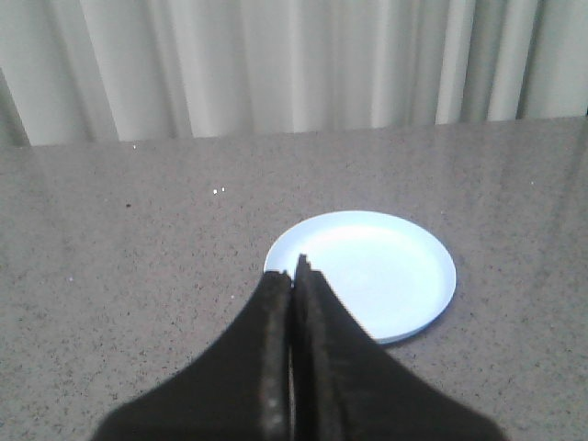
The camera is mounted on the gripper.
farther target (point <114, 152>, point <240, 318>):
Point <114, 152>.
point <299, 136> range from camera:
748 mm.
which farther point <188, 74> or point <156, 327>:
Point <188, 74>.
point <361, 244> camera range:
499 mm.
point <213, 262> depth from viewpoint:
492 mm.
